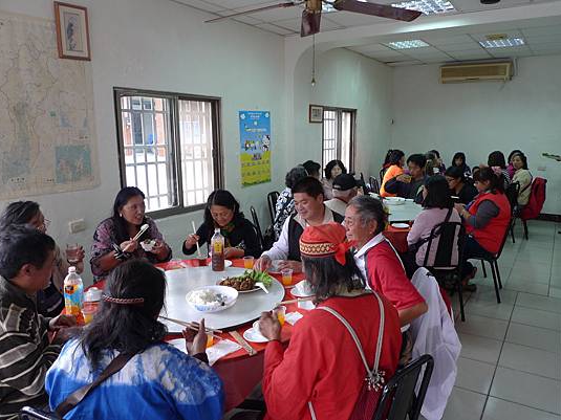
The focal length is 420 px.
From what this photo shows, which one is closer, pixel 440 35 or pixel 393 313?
pixel 393 313

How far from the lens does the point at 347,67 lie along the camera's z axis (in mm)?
6664

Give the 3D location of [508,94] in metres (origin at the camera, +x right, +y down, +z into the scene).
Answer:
(4.13, -2.09, 7.56)

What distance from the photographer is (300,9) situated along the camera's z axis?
4.04 m

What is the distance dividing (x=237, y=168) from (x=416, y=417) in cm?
357

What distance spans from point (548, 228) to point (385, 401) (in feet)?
23.0

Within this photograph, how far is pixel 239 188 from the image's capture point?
4.84 m

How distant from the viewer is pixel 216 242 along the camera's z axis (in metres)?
2.43

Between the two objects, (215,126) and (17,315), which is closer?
(17,315)

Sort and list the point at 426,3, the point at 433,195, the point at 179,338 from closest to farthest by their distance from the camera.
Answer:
the point at 179,338 → the point at 433,195 → the point at 426,3

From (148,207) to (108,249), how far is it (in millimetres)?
1291

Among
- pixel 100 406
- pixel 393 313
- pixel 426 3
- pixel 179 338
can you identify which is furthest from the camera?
pixel 426 3

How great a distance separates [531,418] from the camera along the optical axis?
7.68 ft

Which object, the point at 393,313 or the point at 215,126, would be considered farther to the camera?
the point at 215,126

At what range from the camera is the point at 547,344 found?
3.15 meters

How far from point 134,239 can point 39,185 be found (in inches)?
34.2

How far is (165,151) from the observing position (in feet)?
13.5

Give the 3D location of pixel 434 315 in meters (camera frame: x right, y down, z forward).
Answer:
(0.66, 0.45, 1.80)

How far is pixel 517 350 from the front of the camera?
3071 millimetres

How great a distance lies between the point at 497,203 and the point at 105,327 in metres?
3.62

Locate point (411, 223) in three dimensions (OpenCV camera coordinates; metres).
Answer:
(1.25, 0.13, 3.99)

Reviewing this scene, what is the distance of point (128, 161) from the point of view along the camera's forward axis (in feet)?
12.2

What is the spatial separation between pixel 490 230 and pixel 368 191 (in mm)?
2128
